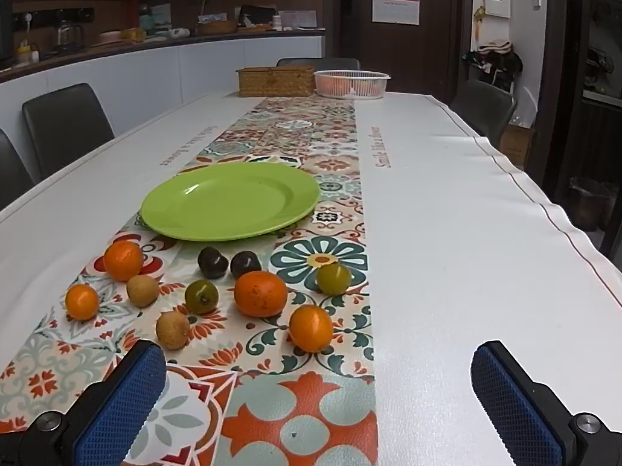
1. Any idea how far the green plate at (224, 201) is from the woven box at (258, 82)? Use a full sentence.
The direct distance between the green plate at (224, 201) and the woven box at (258, 82) works out to 89.0 cm.
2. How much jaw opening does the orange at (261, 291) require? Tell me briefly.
The true width of the orange at (261, 291) is 4.0 cm.
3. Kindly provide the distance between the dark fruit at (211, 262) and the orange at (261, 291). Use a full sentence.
The Euclidean distance from the dark fruit at (211, 262) to the orange at (261, 291) measures 7.8 cm.
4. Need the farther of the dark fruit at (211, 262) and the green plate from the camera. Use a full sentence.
Comparing the dark fruit at (211, 262) with the green plate, the object at greater depth is the green plate.
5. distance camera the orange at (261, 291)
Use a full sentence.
The orange at (261, 291) appears at a camera distance of 26.8 cm.
